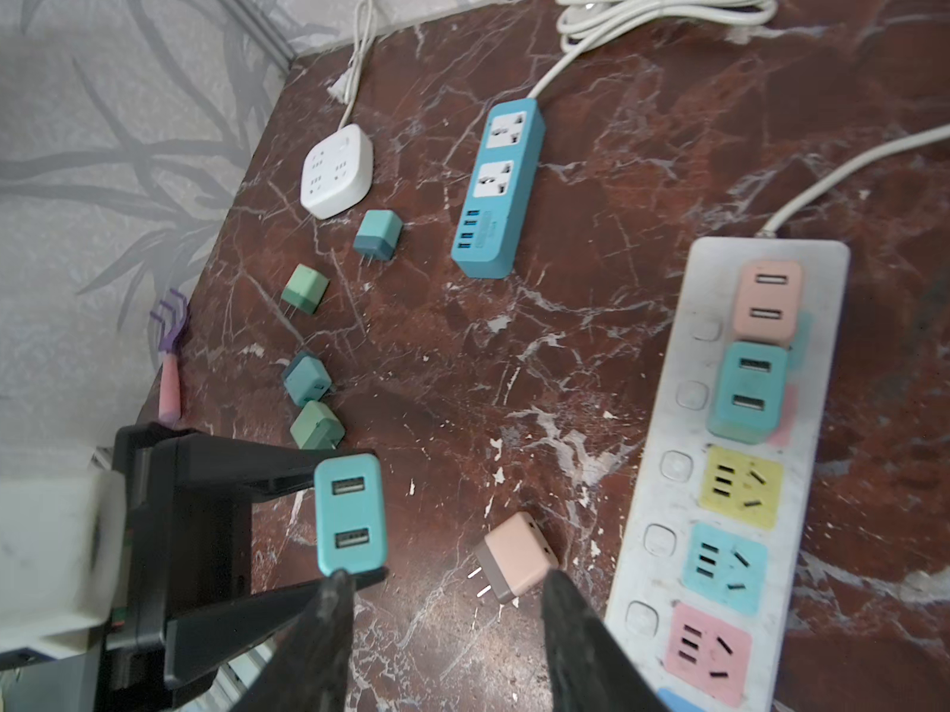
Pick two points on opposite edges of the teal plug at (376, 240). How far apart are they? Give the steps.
Physical size ≈ 5.2 cm
Edges: (370, 257), (387, 210)
Apparent size = sqrt((387 - 370)^2 + (257 - 210)^2) = 50 px
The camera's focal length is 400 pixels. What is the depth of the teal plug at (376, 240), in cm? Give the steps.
Distance from the camera = focal length * physical size / apparent size = 400 * 5.2 / 50 = 41.6 cm
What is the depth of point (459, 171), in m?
0.438
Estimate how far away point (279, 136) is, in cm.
66.0
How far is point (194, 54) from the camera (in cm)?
65.9
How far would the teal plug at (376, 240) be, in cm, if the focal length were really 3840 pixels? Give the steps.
Distance from the camera = focal length * physical size / apparent size = 3840 * 5.2 / 50 = 399.4 cm
